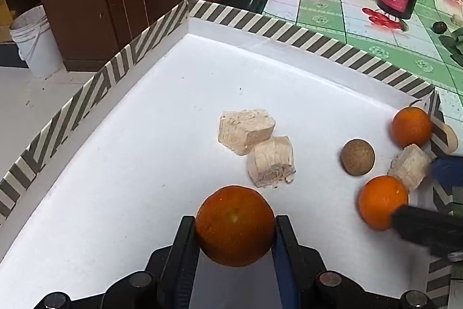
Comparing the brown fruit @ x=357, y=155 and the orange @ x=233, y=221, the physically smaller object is the brown fruit.
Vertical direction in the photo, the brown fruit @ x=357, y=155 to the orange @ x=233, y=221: down.
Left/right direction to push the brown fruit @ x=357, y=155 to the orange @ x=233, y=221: left.
